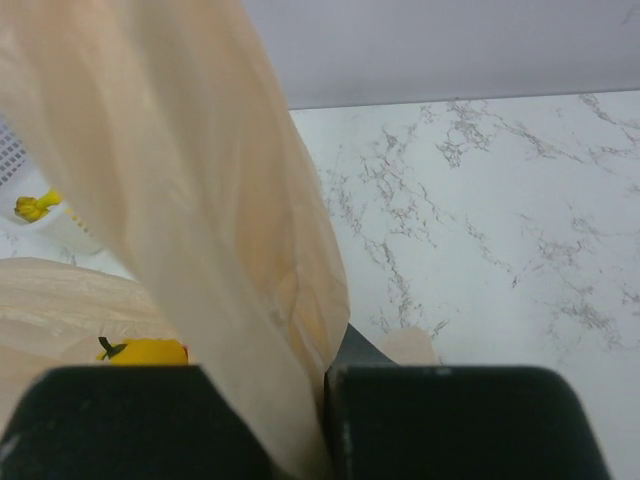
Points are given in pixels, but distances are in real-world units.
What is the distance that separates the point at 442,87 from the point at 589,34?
0.599 ft

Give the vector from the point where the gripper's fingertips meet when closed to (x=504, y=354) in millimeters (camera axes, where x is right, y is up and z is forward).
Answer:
(166, -79, 193)

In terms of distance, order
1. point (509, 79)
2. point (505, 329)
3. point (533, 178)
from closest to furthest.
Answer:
point (505, 329) < point (533, 178) < point (509, 79)

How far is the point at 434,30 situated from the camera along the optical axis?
51.2cm

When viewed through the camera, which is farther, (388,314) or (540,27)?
(540,27)

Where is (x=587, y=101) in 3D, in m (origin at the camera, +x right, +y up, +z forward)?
(0.353, 0.183, 0.507)

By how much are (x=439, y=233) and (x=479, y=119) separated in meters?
0.20

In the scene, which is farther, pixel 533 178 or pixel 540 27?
pixel 540 27

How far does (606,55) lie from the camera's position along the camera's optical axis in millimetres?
499

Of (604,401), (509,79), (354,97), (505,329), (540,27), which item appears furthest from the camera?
(354,97)

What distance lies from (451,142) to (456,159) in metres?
0.03

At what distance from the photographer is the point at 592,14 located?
0.47m

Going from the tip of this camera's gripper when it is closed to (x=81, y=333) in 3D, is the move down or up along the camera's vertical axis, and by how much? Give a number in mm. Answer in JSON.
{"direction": "down", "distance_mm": 54}

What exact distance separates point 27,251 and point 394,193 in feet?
1.70

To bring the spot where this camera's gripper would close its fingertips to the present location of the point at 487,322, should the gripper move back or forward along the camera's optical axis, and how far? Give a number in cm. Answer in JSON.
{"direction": "forward", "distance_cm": 21.3}

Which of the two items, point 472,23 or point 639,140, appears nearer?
point 639,140

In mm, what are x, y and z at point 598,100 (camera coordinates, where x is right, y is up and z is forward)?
(366, 183, 505)

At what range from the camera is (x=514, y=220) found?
42.2 cm

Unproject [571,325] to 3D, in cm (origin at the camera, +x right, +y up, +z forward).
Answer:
(22.6, -7.5, 34.6)

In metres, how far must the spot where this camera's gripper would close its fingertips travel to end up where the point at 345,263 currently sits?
0.29

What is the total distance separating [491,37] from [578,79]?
0.14 metres

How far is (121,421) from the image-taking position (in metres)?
0.03

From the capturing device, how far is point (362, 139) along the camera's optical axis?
1.807 ft

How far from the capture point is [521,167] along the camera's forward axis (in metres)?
0.46

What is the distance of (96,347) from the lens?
311 mm

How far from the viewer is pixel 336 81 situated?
59.9cm

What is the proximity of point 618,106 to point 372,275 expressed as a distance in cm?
39.2
